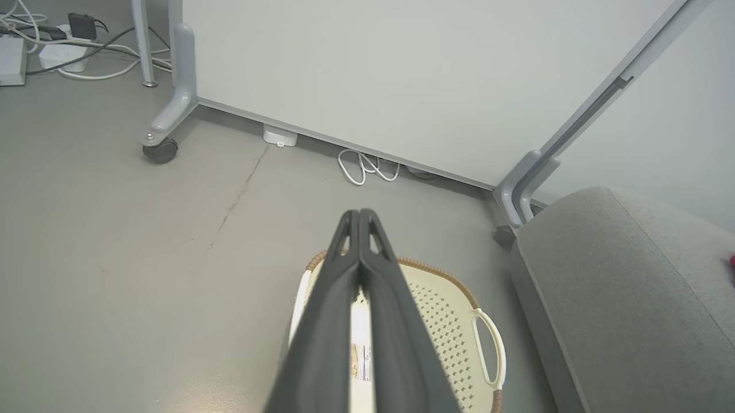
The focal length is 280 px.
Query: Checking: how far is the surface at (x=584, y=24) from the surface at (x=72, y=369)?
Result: 1085mm.
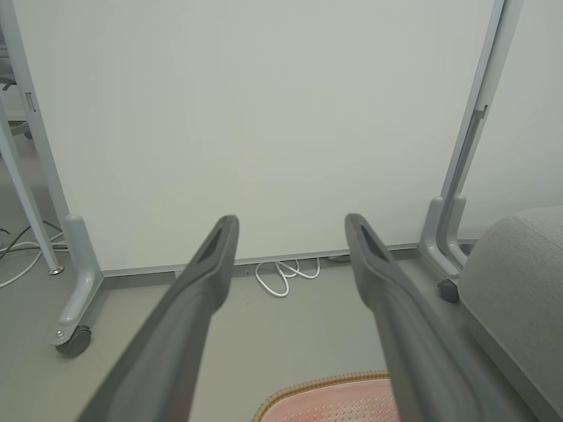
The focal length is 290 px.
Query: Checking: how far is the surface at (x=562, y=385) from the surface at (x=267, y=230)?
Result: 642mm.
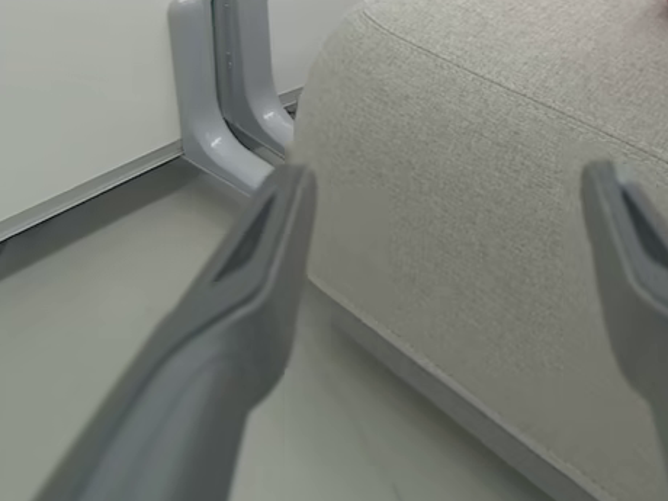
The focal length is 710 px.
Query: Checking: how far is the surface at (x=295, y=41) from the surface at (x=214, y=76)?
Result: 113mm.
